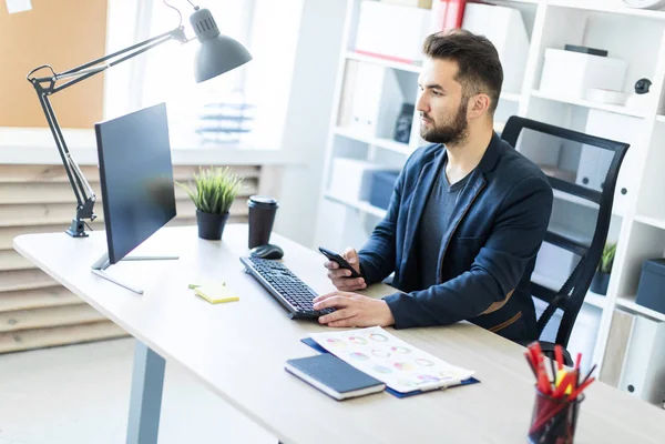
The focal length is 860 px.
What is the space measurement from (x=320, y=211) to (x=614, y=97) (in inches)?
59.8

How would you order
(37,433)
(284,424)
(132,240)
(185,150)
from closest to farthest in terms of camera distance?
(284,424) < (132,240) < (37,433) < (185,150)

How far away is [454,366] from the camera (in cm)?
176

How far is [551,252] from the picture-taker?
7.69 feet

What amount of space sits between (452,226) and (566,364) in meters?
0.44

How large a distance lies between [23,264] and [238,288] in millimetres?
1468

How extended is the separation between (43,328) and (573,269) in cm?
209

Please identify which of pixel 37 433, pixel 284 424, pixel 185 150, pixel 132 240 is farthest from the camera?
pixel 185 150

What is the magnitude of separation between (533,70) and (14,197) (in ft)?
6.43

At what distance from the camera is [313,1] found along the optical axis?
3885 millimetres

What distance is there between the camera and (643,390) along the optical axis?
294 cm

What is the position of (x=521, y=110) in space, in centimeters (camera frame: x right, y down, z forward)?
(70, -41, 320)

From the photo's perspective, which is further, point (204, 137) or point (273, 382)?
point (204, 137)

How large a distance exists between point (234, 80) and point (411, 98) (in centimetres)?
82

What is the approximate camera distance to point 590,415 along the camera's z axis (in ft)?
5.33

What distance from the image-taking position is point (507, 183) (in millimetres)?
2164

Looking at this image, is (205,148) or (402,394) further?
(205,148)

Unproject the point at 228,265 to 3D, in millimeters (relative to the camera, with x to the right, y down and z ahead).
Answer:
(-271, 115, 2254)

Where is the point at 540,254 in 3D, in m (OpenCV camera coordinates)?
(0.58, 0.09, 2.39)

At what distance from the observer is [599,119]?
9.89 feet

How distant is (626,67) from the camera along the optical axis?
3170 millimetres

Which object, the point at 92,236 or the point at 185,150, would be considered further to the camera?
the point at 185,150

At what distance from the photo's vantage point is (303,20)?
388 cm
